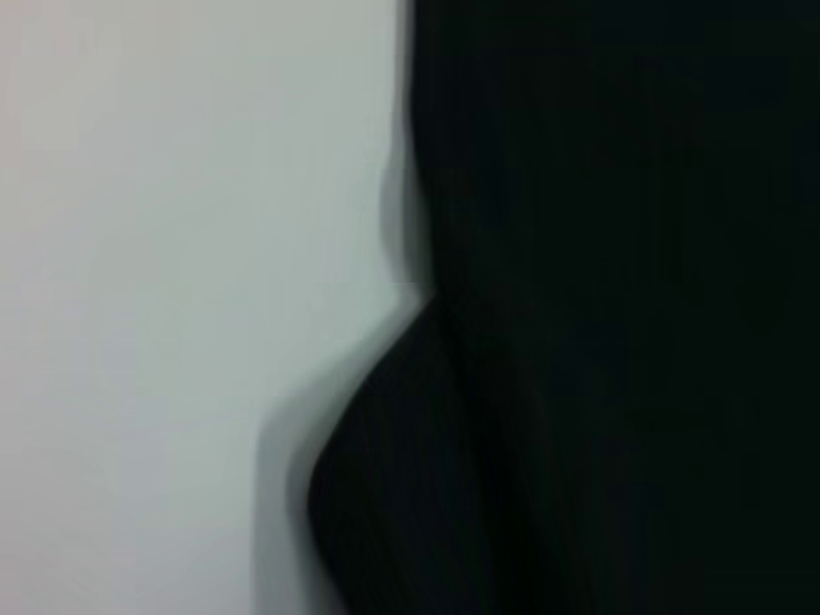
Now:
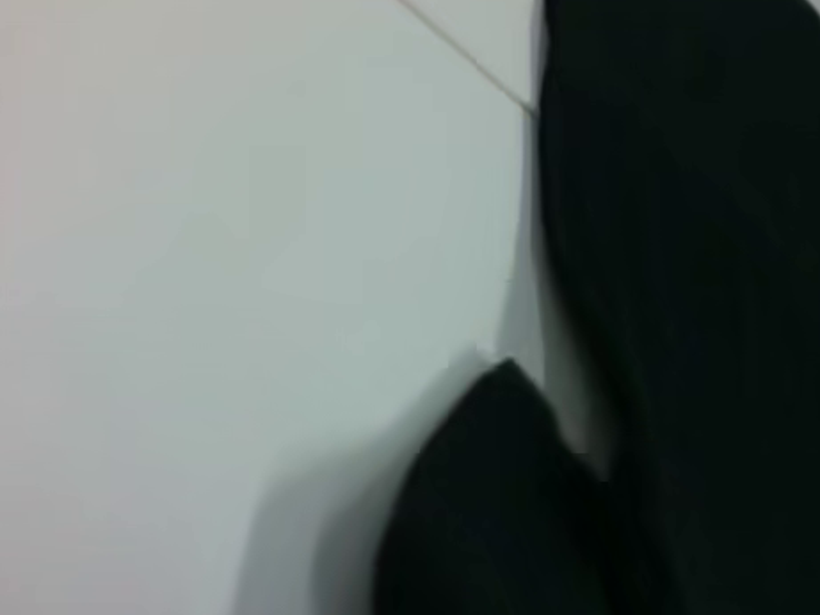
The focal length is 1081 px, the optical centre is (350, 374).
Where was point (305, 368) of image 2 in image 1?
[108, 213]
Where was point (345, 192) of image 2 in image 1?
[164, 8]
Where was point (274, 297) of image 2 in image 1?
[67, 129]
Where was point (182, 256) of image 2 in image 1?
out of view
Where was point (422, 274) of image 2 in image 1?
[265, 107]
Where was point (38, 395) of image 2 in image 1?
out of view
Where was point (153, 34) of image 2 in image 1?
out of view
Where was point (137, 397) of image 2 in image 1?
out of view
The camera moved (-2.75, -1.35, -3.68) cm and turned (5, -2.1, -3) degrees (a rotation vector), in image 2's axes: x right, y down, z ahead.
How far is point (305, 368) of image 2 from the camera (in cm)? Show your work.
Match in image 1: (108, 213)
Lens distortion: small
Corrected for the turn = (108, 213) rotated by (-5, 2.1, 3) degrees = (158, 298)
Shift in x = 158 - 305 = -147 px
Pixels from centre = 158 - 350 = -192 px
Depth = (focal length * move right - pixels from centre * move ahead) / shift = (1081 * (-2.75) - (-192) * (-3.68)) / (-147) = (-2972.75 - 706.56) / (-147) = -3679.31 / (-147) = 25.0 cm
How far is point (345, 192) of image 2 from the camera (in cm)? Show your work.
Match in image 1: (164, 8)
Lens distortion: small
Corrected for the turn = (164, 8) rotated by (-5, 2.1, 3) degrees = (225, 104)
Shift in x = 225 - 345 = -120 px
Pixels from centre = 225 - 350 = -125 px
Depth = (focal length * move right - pixels from centre * move ahead) / shift = (1081 * (-2.75) - (-125) * (-3.68)) / (-120) = (-2972.75 - 460) / (-120) = -3432.75 / (-120) = 28.6 cm
